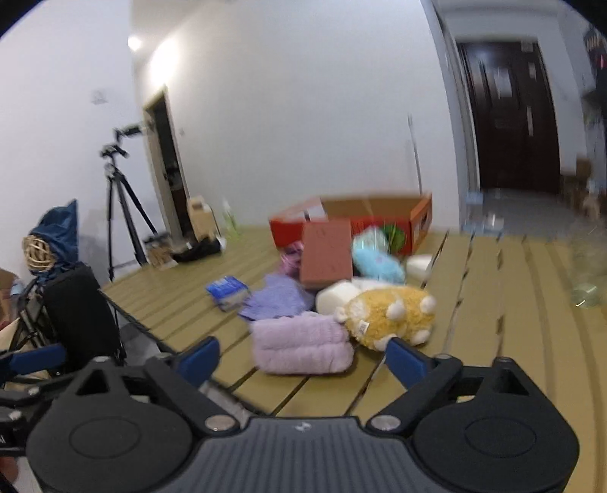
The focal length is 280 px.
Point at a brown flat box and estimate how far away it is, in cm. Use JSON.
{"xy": [326, 254], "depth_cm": 38.8}
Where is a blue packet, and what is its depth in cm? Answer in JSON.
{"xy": [228, 290], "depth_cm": 43.7}
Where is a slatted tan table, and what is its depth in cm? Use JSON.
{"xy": [493, 303], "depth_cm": 30.6}
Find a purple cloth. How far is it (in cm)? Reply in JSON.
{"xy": [277, 300], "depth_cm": 36.5}
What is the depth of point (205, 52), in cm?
203.9
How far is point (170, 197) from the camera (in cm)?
370.5
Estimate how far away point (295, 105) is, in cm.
180.9
